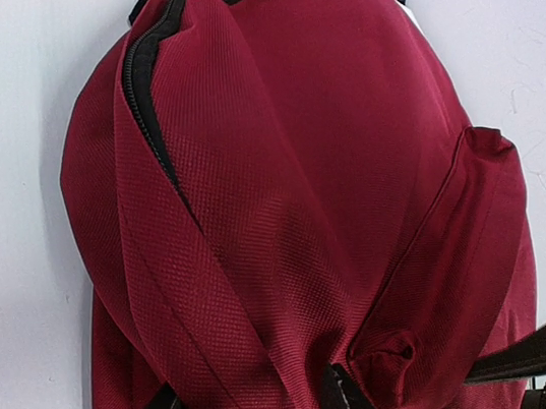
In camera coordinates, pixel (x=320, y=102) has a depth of 153mm.
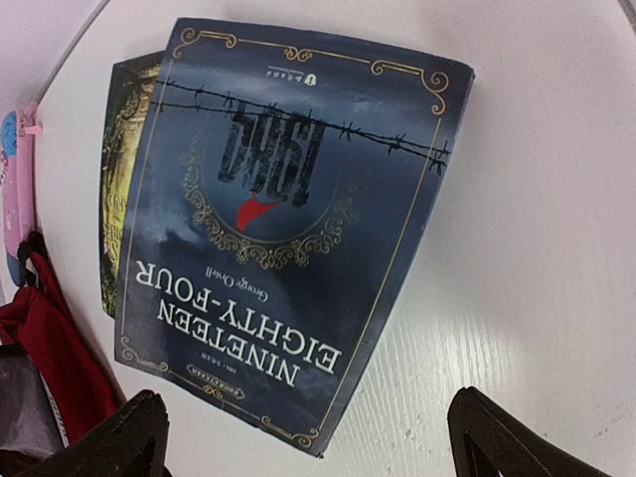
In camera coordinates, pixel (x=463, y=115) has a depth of 118mm.
